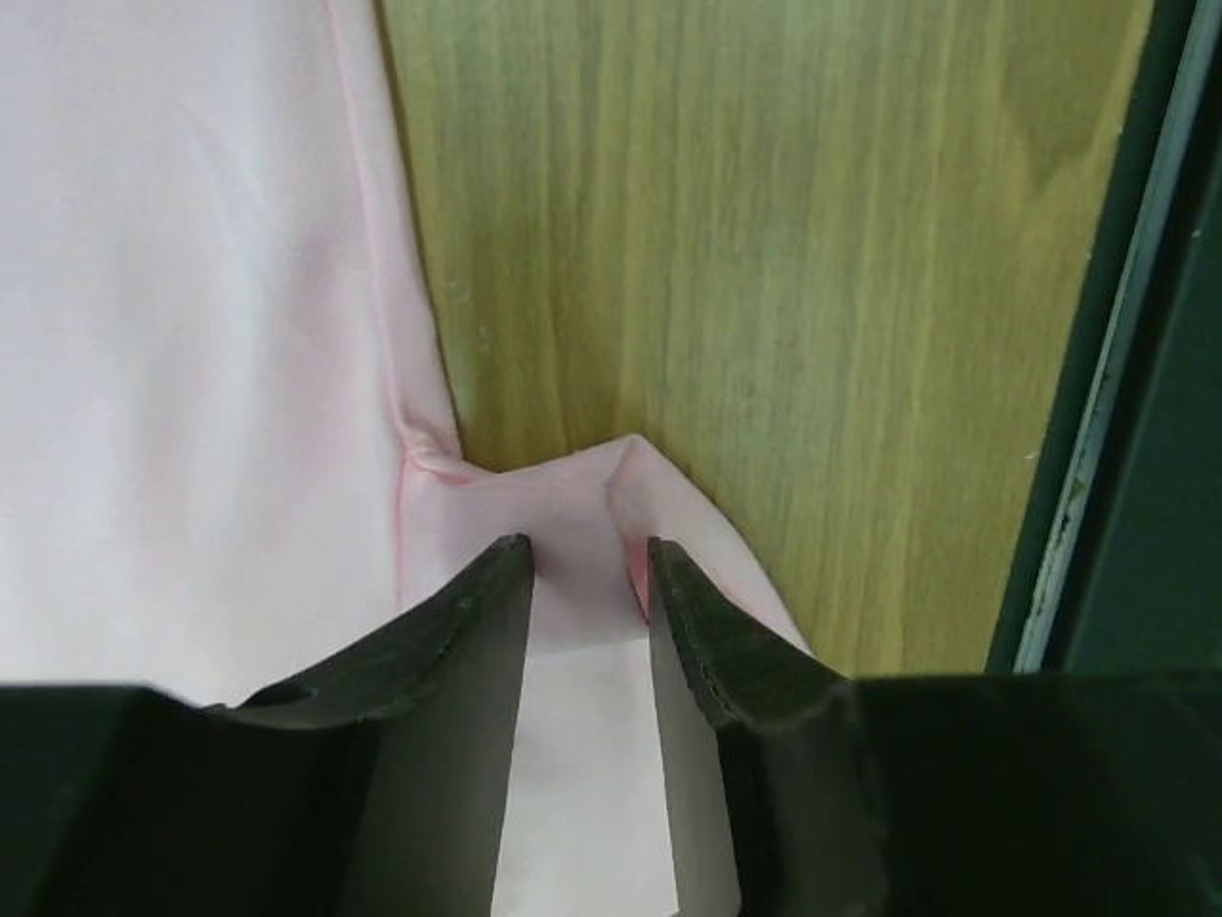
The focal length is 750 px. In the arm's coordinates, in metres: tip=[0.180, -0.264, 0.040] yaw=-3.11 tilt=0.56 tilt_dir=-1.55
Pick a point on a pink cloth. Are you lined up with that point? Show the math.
Pink cloth: pixel (235, 478)
Going straight down, the gripper lands at: (590, 508)
Offset right in the image ≈ -0.082 m
Offset up in the image ≈ 0.007 m
Image right, in the arm's axes = (cos(yaw), sin(yaw)) = (cos(-3.11), sin(-3.11)) = (-1.000, -0.032)
Image up, in the arm's axes = (-sin(yaw), cos(yaw)) = (0.032, -1.000)
Move = offset right × image right + offset up × image up = -0.082 × (-1.000, -0.032) + 0.007 × (0.032, -1.000) = (0.082, -0.004) m
Goal = tip + move = (0.180, -0.264) + (0.082, -0.004) = (0.262, -0.268) m
Length of the move = √(0.082² + (-0.004)²) = 0.082 m
Lined up (within 0.02 m)? 0.082 ≥ 0.02, so no
